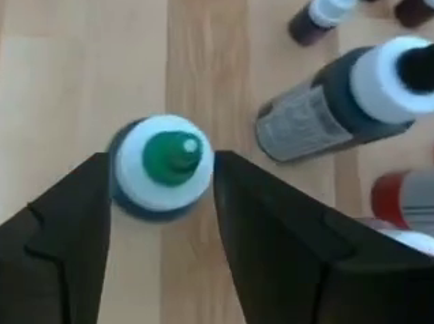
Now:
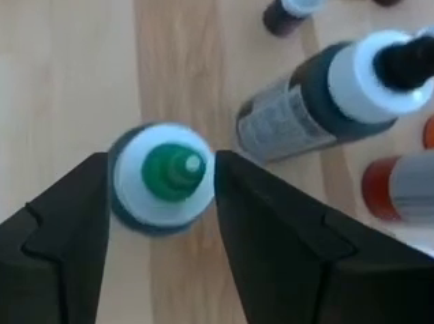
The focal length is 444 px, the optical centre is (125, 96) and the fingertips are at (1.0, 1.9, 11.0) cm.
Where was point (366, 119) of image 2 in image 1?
[385, 118]
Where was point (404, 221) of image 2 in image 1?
[410, 229]
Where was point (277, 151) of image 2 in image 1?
[293, 150]
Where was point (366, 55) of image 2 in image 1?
[388, 57]
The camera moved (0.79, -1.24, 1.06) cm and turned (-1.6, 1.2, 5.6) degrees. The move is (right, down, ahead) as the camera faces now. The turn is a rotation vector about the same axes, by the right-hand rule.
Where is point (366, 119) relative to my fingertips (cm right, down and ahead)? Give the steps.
Match in image 1: (385, 118)
Lens distortion: small
With the camera's turn undone = (385, 118) rotated by (1.6, -1.2, -5.6) degrees = (373, 81)
Parallax in y = 81 − 119 = -38 px
Pixels from centre = 81 − 96 = -15 px
Depth = (focal length × move down − pixels from centre × move ahead) ÷ parallax = (444 × (-1.24) − (-15) × 1.06) ÷ (-38) = (-550.56 − (-15.9)) ÷ (-38) = -534.66 ÷ (-38) = 14.1 cm
Right of the camera = (x − centre x) × depth ÷ focal length = (366 − 125) × 14.1 ÷ 444 = 7.7 cm
Down from the camera = (y − centre y) × depth ÷ focal length = (119 − 96) × 14.1 ÷ 444 = 0.7 cm
From the fingertips = (right, down, depth) − fingertips = (7.7, 0.7, 14.1) − (1.0, 1.9, 11.0) = (6.7, -1.2, 3.1) cm
Would closing now pinch that exact spot? no
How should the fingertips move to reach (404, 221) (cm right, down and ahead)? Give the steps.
Match in image 1: (410, 229)
Lens distortion: small
With the camera's turn undone = (410, 229) rotated by (1.6, -1.2, -5.6) degrees = (406, 187)
Parallax in y = 187 − 221 = -34 px
Pixels from centre = 187 − 96 = 91 px
Depth = (focal length × move down − pixels from centre × move ahead) ÷ parallax = (444 × (-1.24) − 91 × 1.06) ÷ (-34) = (-550.56 − 96.46) ÷ (-34) = -647.02 ÷ (-34) = 19.0 cm
Right of the camera ≈ 12.1 cm
Down from the camera ≈ 5.5 cm
From the fingertips = (right, down, depth) − fingertips = (12.1, 5.5, 19.0) − (1.0, 1.9, 11.0) = (11.1, 3.6, 8.0) cm
Would closing now pinch that exact spot? no
